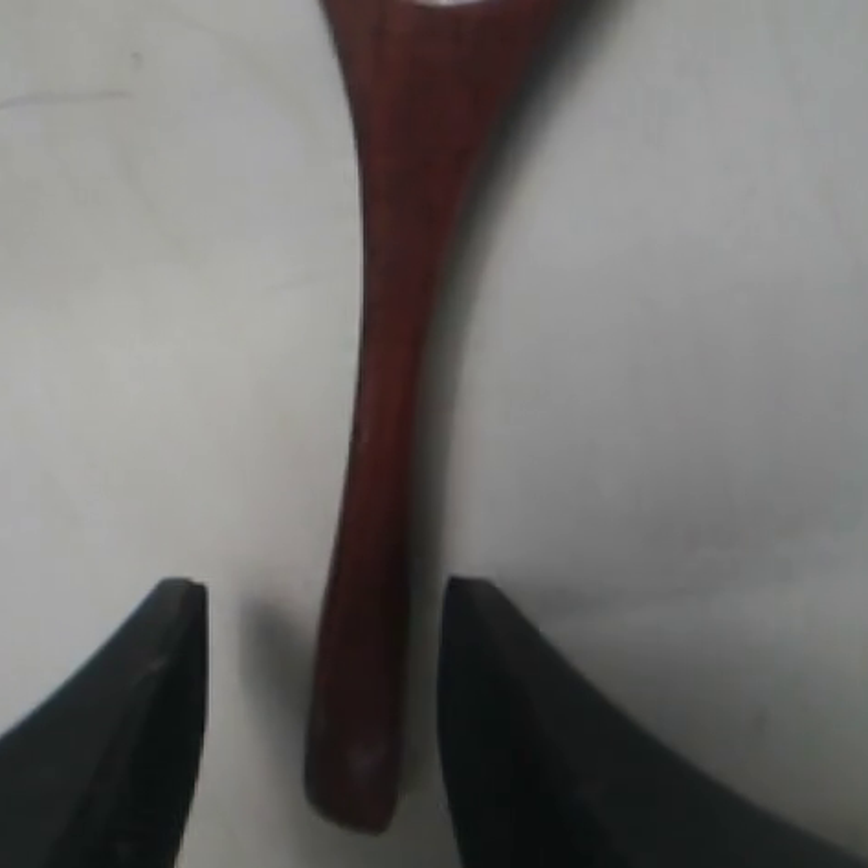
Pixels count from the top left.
sideways offset of the dark reddish-brown glossy wooden spoon from fingertips ... right by 1.1 cm
TCP vertical move in camera frame for the dark reddish-brown glossy wooden spoon ... up
